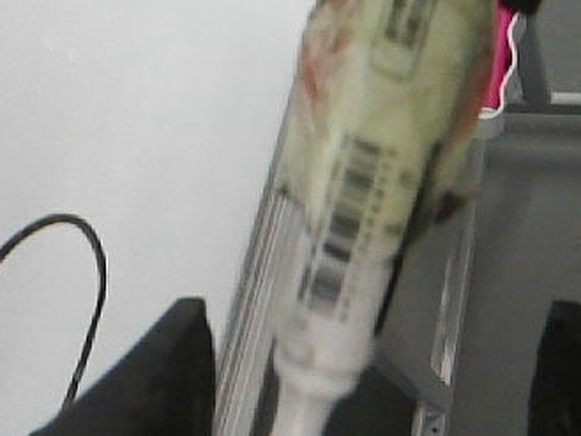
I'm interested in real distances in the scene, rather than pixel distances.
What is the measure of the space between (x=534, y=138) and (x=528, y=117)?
35 millimetres

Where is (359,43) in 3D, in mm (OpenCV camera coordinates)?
(8, -22, 107)

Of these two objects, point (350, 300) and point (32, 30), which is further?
point (32, 30)

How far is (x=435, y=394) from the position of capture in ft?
2.199

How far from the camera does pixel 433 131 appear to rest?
4.28 inches

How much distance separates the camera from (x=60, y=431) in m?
0.085

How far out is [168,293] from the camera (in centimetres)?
29.9

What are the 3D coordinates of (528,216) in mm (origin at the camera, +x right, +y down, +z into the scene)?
(327, -1, 1179)

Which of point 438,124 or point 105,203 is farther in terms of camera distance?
point 105,203

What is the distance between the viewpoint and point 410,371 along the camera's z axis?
2.025ft

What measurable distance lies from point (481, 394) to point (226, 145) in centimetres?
86.9

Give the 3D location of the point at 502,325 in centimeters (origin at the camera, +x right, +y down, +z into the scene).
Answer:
(27.5, 14.0, 113.5)

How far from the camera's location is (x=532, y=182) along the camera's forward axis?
3.919 feet

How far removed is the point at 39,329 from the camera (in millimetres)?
275

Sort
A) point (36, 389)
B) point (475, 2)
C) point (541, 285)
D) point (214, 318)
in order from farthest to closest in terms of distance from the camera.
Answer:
point (541, 285), point (214, 318), point (36, 389), point (475, 2)

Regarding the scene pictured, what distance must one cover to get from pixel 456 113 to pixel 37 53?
207 mm

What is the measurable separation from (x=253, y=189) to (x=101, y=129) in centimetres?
5.9

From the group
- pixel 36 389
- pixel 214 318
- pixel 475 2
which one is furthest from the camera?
pixel 214 318

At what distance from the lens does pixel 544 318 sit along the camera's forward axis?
1.122 m

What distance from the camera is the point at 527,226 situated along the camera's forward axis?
117.4 cm

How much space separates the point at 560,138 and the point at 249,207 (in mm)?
977

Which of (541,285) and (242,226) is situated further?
(541,285)
